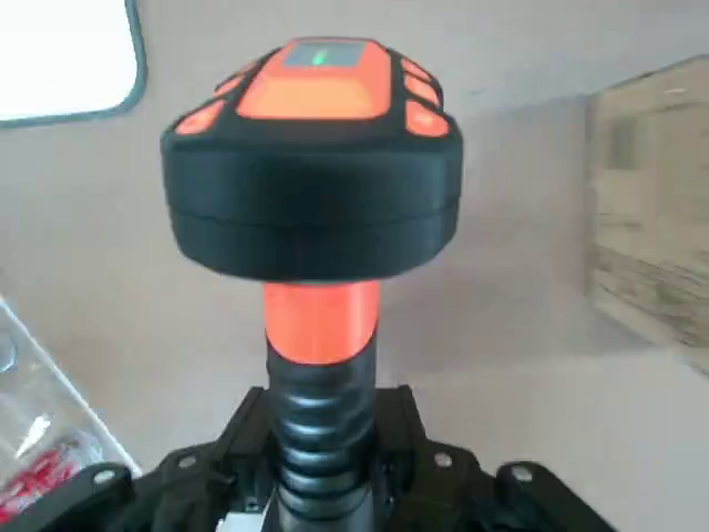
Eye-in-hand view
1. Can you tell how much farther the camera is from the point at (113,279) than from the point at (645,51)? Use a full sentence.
The point at (113,279) is more remote from the camera than the point at (645,51) by 0.058 m.
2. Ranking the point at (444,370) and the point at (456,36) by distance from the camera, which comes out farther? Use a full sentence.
In terms of distance to the camera, between the point at (444,370) and the point at (456,36) the larger belongs to the point at (444,370).
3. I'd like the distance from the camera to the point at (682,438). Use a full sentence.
Measured from the camera, the point at (682,438) is 0.460 m away.
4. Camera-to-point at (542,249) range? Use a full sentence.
Relative to the camera, the point at (542,249) sits at a depth of 0.410 m.
